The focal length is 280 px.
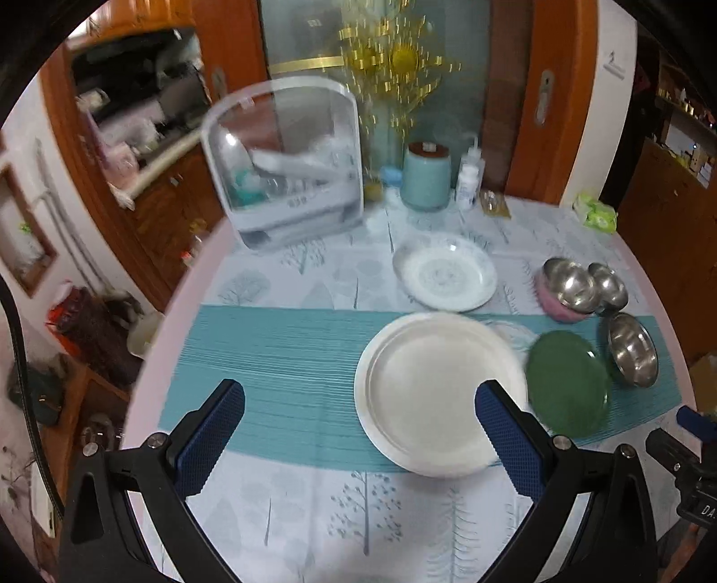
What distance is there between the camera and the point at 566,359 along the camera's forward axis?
1.102 ft

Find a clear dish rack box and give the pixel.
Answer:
[287,170]

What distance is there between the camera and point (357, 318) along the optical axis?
0.41 m

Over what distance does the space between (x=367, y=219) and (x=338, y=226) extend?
0.239 feet

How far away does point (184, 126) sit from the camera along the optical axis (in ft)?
4.27

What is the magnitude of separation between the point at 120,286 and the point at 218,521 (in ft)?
4.34

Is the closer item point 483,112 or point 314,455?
point 314,455

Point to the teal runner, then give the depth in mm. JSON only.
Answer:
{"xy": [278, 359], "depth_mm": 369}

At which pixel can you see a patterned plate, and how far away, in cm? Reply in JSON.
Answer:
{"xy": [446, 271], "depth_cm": 46.2}

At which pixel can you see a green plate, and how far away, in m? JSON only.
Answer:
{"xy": [568, 384], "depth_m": 0.313}

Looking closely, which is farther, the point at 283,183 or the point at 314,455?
the point at 283,183

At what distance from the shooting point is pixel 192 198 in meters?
1.36

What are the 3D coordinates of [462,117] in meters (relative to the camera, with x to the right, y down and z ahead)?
(0.249, -0.422, 0.539)

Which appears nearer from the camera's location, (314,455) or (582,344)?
(314,455)

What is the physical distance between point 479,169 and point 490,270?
26.1 cm

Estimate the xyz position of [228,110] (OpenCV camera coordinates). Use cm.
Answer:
(-19.6, -28.0, 32.2)

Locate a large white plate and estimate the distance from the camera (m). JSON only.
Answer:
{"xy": [431, 390], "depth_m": 0.332}

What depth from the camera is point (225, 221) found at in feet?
1.95

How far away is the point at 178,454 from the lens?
59 mm

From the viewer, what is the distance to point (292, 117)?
0.39 m

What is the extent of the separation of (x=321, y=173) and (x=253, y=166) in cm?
11.3

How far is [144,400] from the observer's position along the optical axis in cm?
31.7
